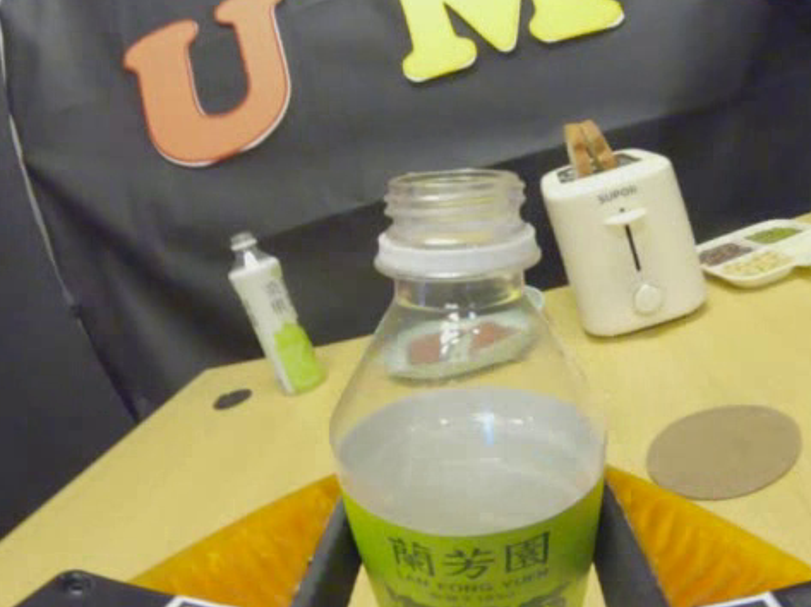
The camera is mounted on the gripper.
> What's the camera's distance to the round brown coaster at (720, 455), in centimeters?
28.4 cm
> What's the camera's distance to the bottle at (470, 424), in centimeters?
10.0 cm
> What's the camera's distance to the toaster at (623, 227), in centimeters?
46.5 cm
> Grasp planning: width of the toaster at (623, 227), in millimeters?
122 mm
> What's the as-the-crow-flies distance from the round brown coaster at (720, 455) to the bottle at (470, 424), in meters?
0.254 m
